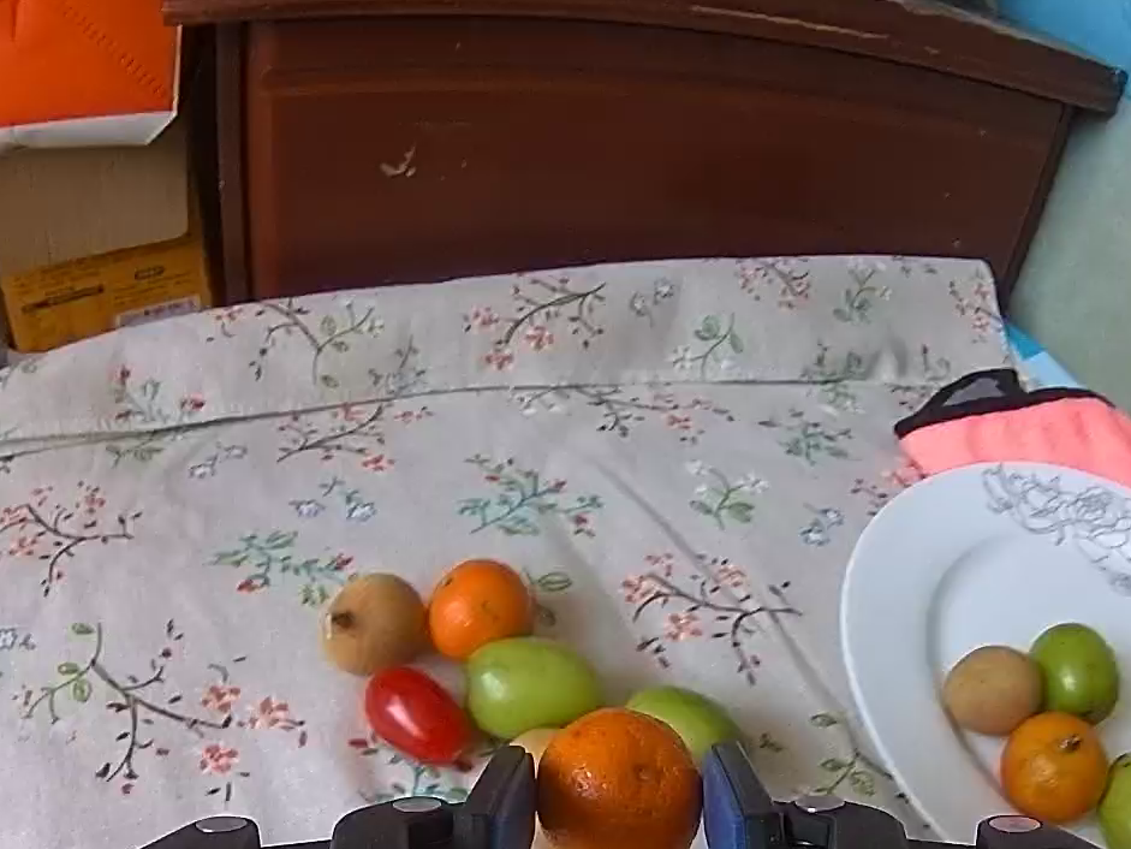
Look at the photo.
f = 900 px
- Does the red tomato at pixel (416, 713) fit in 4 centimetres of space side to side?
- Yep.
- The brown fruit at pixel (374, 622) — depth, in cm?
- ~23.3 centimetres.
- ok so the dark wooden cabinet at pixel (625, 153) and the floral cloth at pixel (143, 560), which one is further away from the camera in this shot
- The dark wooden cabinet.
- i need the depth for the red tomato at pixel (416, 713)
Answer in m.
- ~0.220 metres.
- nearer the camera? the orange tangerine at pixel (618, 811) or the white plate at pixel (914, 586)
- The orange tangerine.
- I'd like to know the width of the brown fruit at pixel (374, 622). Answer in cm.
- ~3.0 centimetres.
